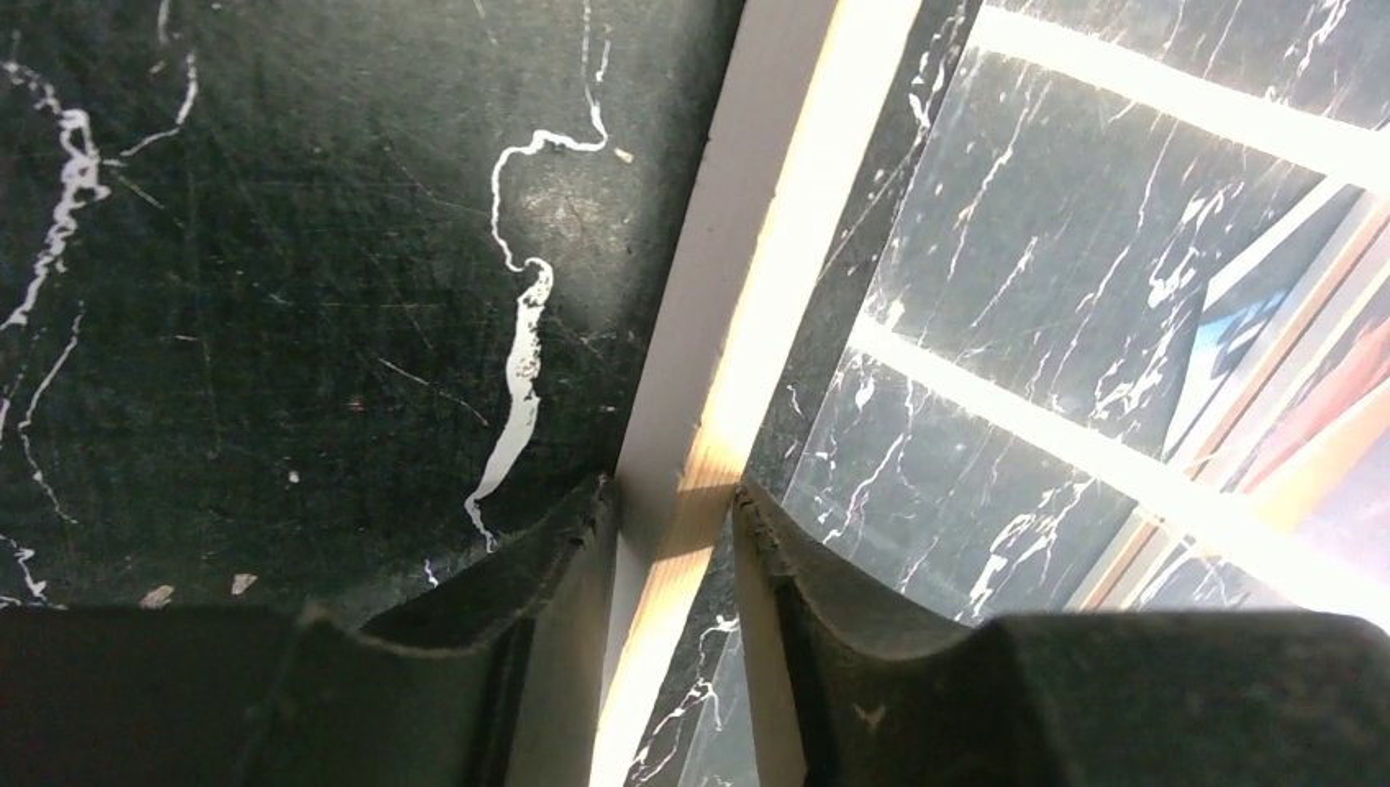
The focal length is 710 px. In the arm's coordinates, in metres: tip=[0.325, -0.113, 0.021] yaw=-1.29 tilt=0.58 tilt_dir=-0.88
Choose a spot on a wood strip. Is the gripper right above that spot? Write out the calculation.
Wood strip: pixel (818, 48)
Where the gripper would land: (671, 484)
Error right in the picture ≈ 0.021 m
Error up in the picture ≈ 0.083 m
Picture right, in the arm's axes = (cos(yaw), sin(yaw)) = (cos(-1.29), sin(-1.29)) = (0.277, -0.961)
Picture up, in the arm's axes = (-sin(yaw), cos(yaw)) = (0.961, 0.277)
Move = error right × picture right + error up × picture up = 0.021 × (0.277, -0.961) + 0.083 × (0.961, 0.277) = (0.086, 0.003) m
Target = tip + move = (0.325, -0.113) + (0.086, 0.003) = (0.411, -0.110) m
Distance to move = √(0.086² + 0.003²) = 0.086 m
Lined up (within 0.02 m)? 0.086 ≥ 0.02, so no
